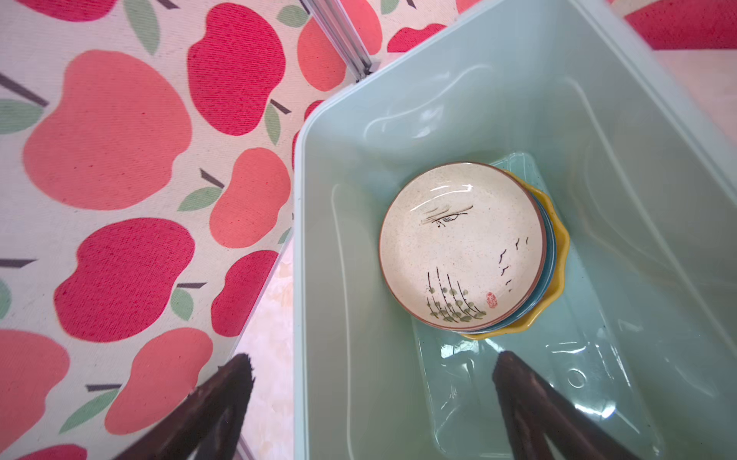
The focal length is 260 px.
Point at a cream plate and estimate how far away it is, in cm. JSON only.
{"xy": [462, 247], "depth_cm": 30.2}
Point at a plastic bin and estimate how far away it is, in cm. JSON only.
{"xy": [319, 239], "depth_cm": 24.0}
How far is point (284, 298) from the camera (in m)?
0.472
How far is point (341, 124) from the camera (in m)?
0.282
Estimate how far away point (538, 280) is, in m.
0.244
